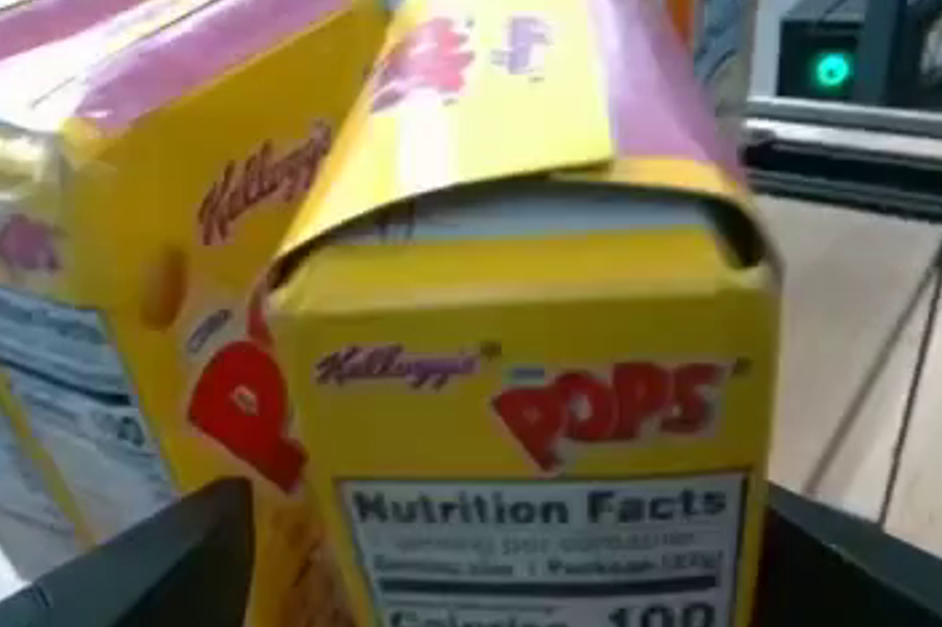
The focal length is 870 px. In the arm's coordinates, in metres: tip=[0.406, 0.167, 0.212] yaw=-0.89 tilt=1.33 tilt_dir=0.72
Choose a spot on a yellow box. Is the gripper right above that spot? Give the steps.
Yellow box: at (527, 297)
Going straight down, the gripper lands at: (501, 520)
Error right in the image ~ 0.005 m
Error up in the image ~ -0.024 m, ignoring height (the point only appears above the landing spot because of the viewpoint)
Image right, in the arm's axes = (cos(yaw), sin(yaw)) = (cos(-0.89), sin(-0.89)) = (0.629, -0.777)
Image up, in the arm's axes = (-sin(yaw), cos(yaw)) = (0.777, 0.629)
Move = error right * image right + error up * image up = 0.005 * (0.629, -0.777) + (-0.024) * (0.777, 0.629) = (-0.016, -0.019) m
Target = tip + move = (0.406, 0.167) + (-0.016, -0.019) = (0.390, 0.148) m
Length of the move = sqrt((-0.016)**2 + (-0.019)**2) = 0.025 m
Lined up (within 0.02 m)? 0.025 >= 0.02, so no
